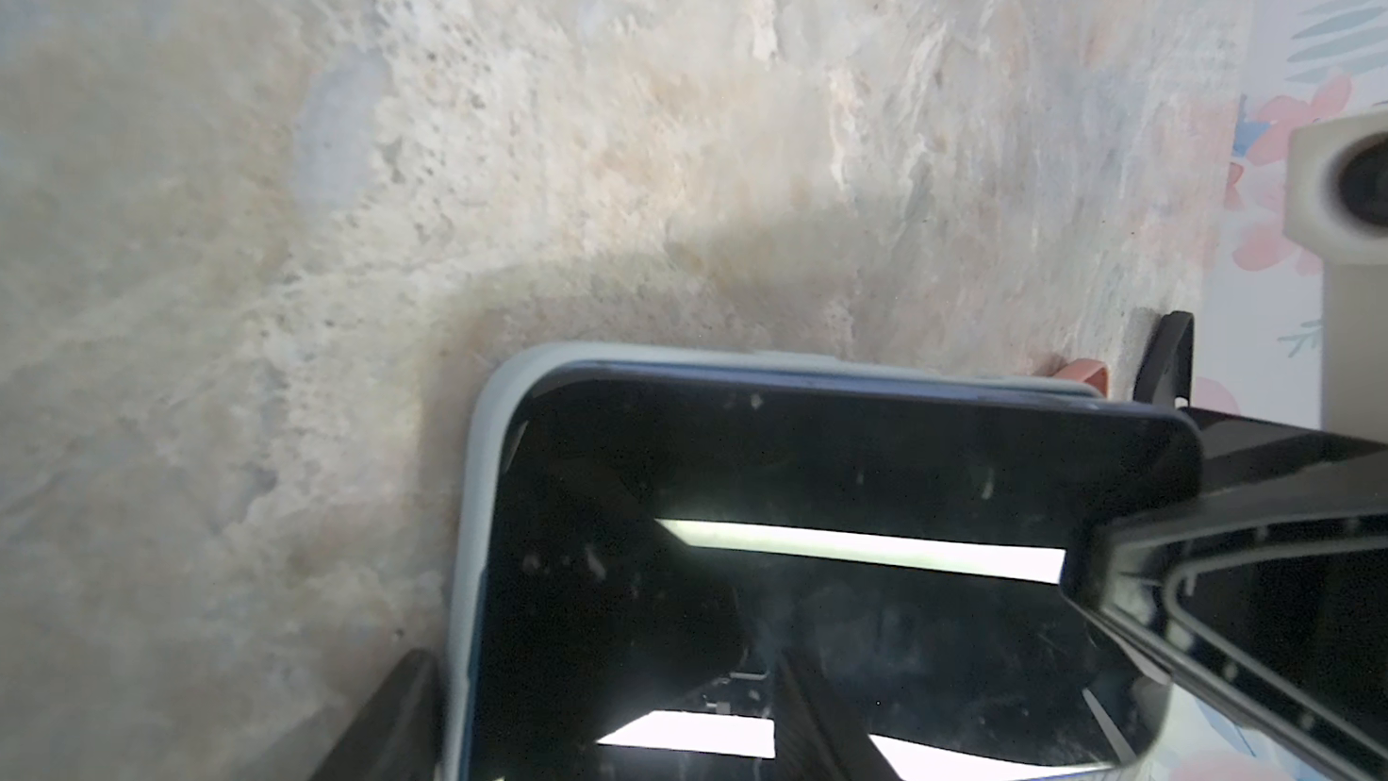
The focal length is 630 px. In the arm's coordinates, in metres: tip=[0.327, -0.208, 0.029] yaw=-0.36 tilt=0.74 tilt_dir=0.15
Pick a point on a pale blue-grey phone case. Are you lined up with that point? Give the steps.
Pale blue-grey phone case: pixel (479, 526)
Spot straight below the gripper: (579, 668)
Offset right in the image ≈ -0.013 m
Offset up in the image ≈ 0.024 m
Image right, in the arm's axes = (cos(yaw), sin(yaw)) = (cos(-0.36), sin(-0.36)) = (0.936, -0.352)
Image up, in the arm's axes = (-sin(yaw), cos(yaw)) = (0.352, 0.936)
Move = offset right × image right + offset up × image up = -0.013 × (0.936, -0.352) + 0.024 × (0.352, 0.936) = (-0.004, 0.027) m
Goal = tip + move = (0.327, -0.208) + (-0.004, 0.027) = (0.323, -0.181) m
Distance to move = √((-0.004)² + 0.027²) = 0.027 m
Lined up (within 0.02 m)? 0.027 ≥ 0.02, so no
